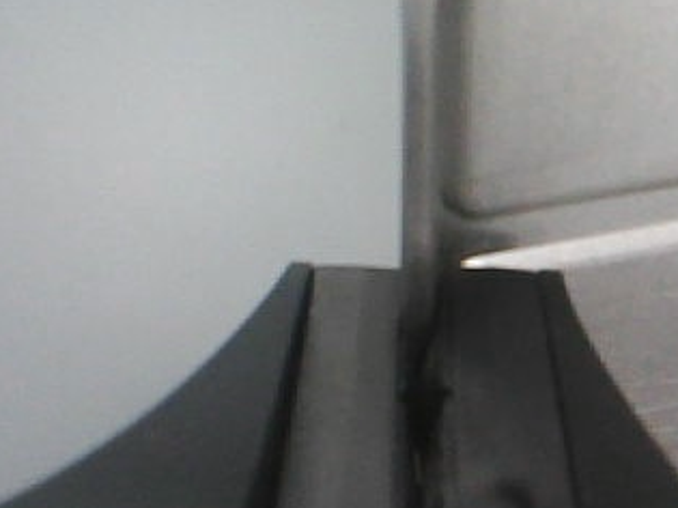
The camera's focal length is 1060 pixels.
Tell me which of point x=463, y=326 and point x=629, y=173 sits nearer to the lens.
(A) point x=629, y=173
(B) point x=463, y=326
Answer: B
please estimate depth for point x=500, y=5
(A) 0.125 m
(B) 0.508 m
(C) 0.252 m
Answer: A
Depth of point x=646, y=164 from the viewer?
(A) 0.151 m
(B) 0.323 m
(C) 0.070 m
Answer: A
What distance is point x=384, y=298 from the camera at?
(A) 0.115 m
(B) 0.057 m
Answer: A
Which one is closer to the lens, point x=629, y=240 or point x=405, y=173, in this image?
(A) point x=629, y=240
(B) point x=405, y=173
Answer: B
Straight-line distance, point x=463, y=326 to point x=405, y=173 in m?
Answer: 0.024 m
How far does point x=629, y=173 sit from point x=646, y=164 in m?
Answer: 0.003 m
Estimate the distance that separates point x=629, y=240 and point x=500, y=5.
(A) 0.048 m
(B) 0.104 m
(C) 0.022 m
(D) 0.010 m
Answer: A
